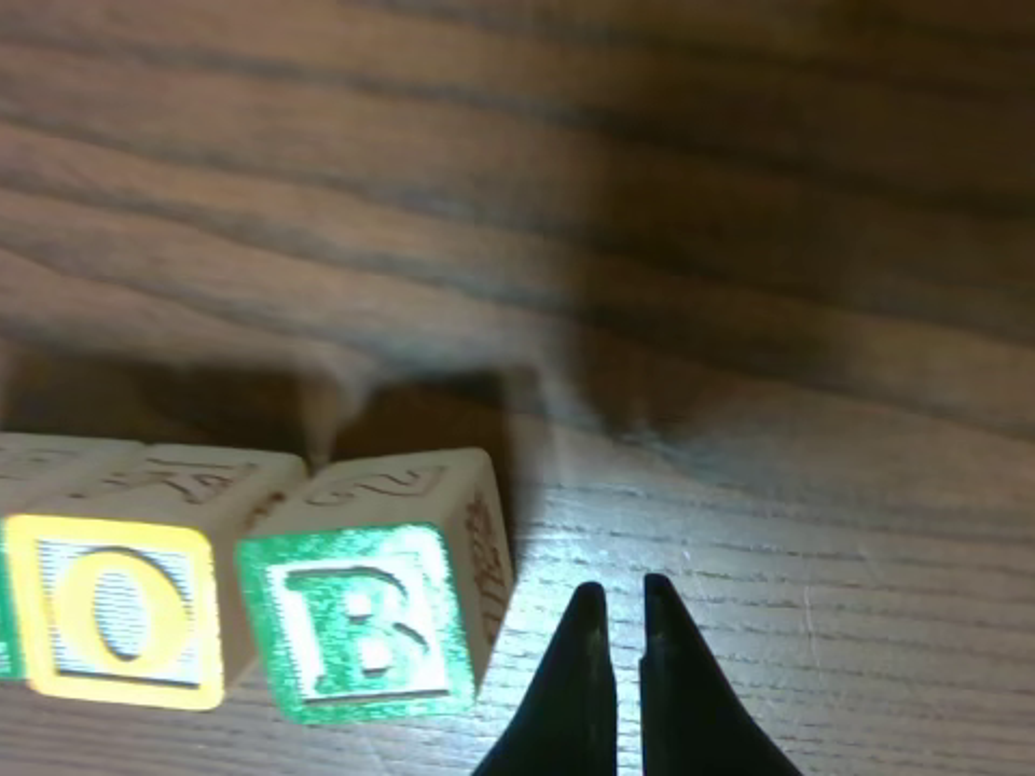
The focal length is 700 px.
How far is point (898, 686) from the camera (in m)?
0.128
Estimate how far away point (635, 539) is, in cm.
12.4
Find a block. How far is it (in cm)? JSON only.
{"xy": [121, 548], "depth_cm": 9.7}
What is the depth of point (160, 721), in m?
0.139
